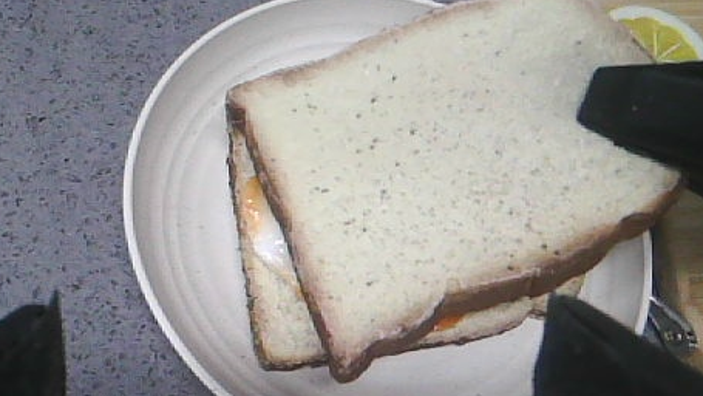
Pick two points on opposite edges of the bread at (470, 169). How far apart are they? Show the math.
Physical size: about 10.0 cm
Edge pixels: (411, 24), (523, 297)
Apparent size = sqrt((523 - 411)^2 + (297 - 24)^2) = 295 px
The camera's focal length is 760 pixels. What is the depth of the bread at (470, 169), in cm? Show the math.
Distance from the camera = focal length * physical size / apparent size = 760 * 10.0 / 295 = 25.8 cm
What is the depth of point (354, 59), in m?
0.261
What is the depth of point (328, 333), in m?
0.228
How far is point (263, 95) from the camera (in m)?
0.256
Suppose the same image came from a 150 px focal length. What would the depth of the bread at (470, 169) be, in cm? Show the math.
Distance from the camera = focal length * physical size / apparent size = 150 * 10.0 / 295 = 5.1 cm
